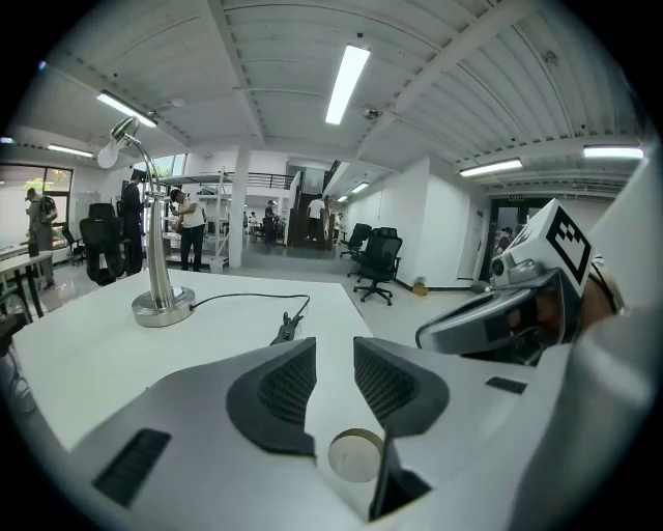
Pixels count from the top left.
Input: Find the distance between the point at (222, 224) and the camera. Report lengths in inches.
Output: 114.6 in
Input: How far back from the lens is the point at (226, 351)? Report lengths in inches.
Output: 8.0 in
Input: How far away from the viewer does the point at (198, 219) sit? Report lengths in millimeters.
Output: 1920 mm
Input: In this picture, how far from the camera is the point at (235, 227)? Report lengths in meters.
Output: 2.767 m
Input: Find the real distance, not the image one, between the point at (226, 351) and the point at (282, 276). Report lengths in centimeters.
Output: 280.4 cm
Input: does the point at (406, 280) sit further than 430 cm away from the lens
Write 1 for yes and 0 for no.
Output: 0
